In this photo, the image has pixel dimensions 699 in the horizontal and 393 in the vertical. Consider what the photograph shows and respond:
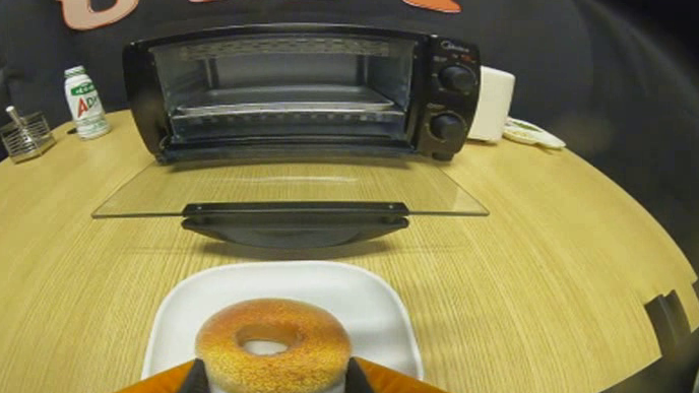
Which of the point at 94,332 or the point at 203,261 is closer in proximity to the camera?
the point at 94,332

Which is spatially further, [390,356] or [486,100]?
[486,100]

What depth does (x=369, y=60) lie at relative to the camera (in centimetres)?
46.4

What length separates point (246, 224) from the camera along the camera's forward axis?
0.646 feet

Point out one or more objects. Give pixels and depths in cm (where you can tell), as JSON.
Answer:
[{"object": "small bottle", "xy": [85, 103], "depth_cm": 45.0}, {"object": "toaster oven", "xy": [302, 92], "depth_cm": 42.8}, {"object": "tabletop", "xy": [24, 280], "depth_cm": 16.7}, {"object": "doughnut", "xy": [273, 363], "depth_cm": 12.3}, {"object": "wire holder", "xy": [26, 135]}, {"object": "white plate", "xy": [365, 306], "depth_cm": 18.4}]

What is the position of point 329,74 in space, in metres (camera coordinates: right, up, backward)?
(-0.021, 0.217, -0.482)

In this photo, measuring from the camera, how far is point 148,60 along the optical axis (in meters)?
0.268

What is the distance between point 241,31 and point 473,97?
24.3 cm

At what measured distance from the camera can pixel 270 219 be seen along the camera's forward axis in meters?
0.198

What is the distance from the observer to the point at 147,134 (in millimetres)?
317

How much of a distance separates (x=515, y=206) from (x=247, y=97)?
0.345m

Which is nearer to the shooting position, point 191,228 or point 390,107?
point 191,228

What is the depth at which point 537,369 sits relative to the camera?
15.1cm

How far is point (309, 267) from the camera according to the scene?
20.1 centimetres

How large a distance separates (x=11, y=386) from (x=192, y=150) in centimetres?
31.3

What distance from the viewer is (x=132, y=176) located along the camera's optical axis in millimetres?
335

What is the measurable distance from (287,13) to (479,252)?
2.667 ft

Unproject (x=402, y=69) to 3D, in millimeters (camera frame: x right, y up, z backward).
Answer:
(66, 164, -347)
